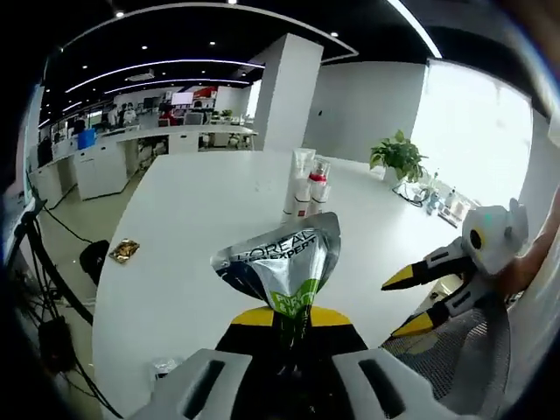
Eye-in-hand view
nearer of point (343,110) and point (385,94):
Point (385,94)
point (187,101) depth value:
11.3 feet
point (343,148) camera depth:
9.7 feet
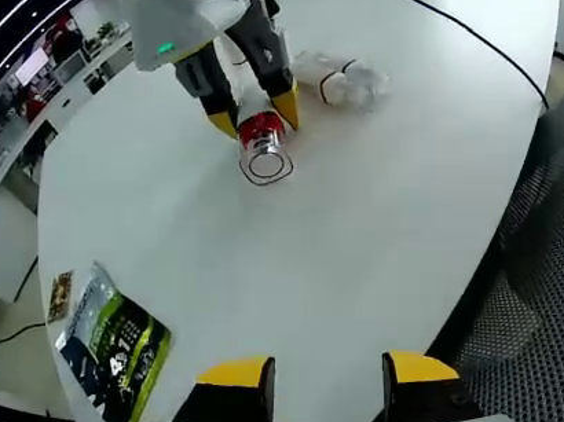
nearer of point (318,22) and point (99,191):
Point (99,191)
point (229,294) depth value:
0.6 feet
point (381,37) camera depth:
1.1 feet
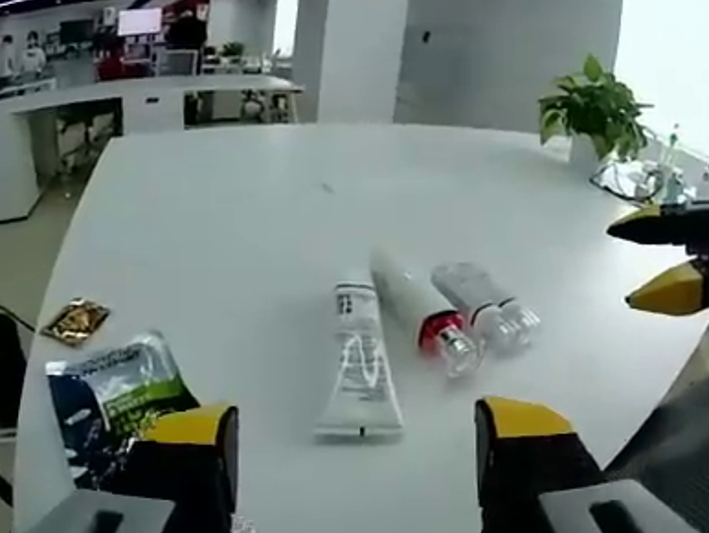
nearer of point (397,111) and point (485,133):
Point (485,133)
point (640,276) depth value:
1.6 feet
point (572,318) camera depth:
1.3 feet
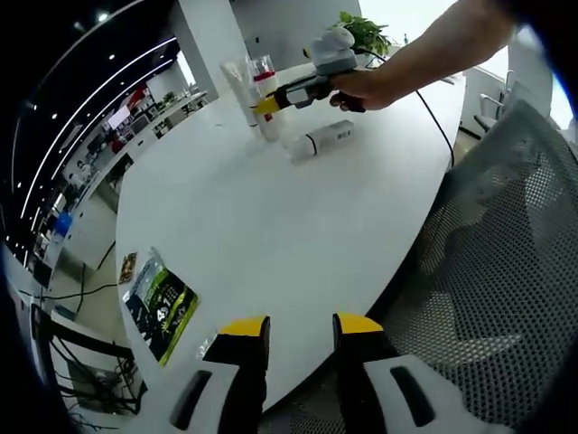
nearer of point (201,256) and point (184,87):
Point (201,256)
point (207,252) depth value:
0.7 feet
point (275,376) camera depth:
0.4 feet
